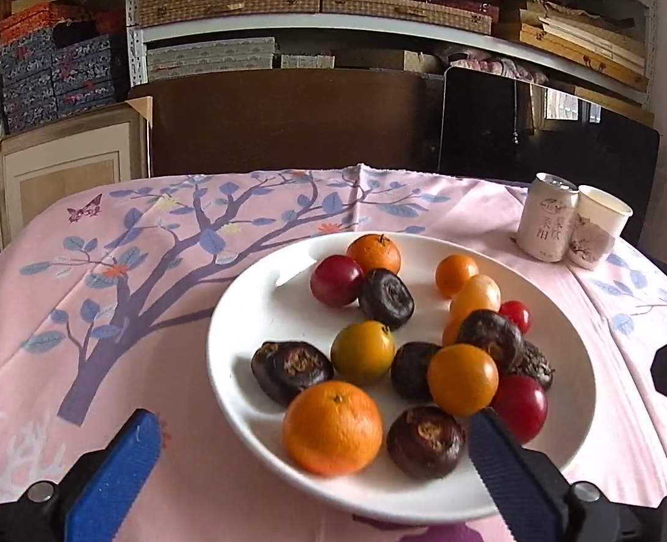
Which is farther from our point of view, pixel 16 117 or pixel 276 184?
pixel 16 117

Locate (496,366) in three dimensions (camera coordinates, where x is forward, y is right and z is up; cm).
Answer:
(19.7, 9.4, -5.2)

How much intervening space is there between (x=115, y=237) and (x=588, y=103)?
54.33 inches

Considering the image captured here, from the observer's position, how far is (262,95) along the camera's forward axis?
1.010m

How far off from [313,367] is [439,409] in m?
0.074

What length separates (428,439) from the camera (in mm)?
166

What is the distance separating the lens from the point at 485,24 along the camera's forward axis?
93.8 cm

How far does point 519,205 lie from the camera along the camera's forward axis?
0.520 meters

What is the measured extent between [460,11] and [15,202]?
5.125 ft

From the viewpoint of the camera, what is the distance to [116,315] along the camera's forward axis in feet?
0.901

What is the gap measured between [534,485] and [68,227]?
53.6 cm

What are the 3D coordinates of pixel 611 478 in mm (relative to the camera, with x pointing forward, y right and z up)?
(165, 183, -126)

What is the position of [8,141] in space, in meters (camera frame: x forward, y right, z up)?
(0.869, -1.087, 0.484)

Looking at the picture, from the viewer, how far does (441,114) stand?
3.485 ft

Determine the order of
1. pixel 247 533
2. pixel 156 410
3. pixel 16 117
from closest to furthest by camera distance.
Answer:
pixel 247 533, pixel 156 410, pixel 16 117

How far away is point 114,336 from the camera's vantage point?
25.3 cm

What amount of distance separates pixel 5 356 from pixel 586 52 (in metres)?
1.583

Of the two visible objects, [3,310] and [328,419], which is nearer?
[328,419]

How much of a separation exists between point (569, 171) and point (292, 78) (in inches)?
37.61

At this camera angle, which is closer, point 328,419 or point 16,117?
point 328,419

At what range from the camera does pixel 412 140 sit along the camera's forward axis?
109.4cm

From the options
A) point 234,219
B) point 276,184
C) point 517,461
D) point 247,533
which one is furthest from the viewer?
point 276,184

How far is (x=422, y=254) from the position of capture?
335 mm
